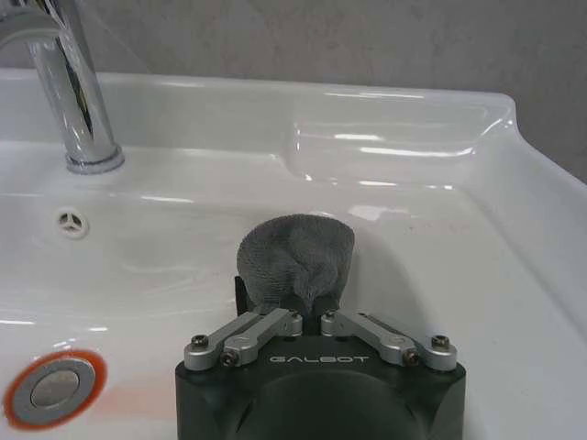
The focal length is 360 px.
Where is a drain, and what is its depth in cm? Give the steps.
Pixel: (71, 224)
Endpoints: (56, 223), (87, 223)
Apparent size = 87 - 56 = 31 px
True size ≈ 2.7 cm
Depth = focal length * true size / apparent size = 360 * 2.7 / 31 = 31.4 cm
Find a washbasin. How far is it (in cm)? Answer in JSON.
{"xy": [276, 148], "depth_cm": 36.3}
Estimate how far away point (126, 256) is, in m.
0.32
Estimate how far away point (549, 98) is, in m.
0.36
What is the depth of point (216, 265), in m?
0.32
